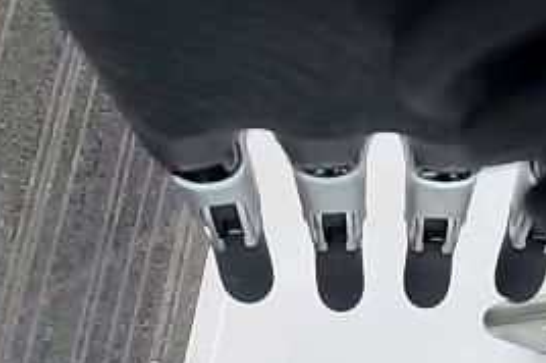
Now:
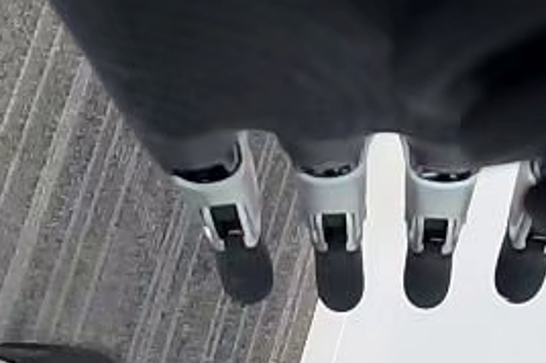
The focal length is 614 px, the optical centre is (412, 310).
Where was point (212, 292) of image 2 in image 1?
[77, 290]
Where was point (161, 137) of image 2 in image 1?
on the gripper
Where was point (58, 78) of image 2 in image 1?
out of view
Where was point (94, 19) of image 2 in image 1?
on the gripper
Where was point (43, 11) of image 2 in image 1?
out of view
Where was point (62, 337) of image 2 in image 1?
out of view
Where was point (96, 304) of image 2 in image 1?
out of view
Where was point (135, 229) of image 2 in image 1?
out of view
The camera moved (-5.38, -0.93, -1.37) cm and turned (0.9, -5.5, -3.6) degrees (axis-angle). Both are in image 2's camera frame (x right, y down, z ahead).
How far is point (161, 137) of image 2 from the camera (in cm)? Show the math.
In image 1: it moves with the camera, so can't triangulate
Estimated depth ≈ 9.8 cm
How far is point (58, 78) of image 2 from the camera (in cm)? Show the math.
In image 1: out of view, so can't triangulate
Estimated depth ≈ 55.5 cm
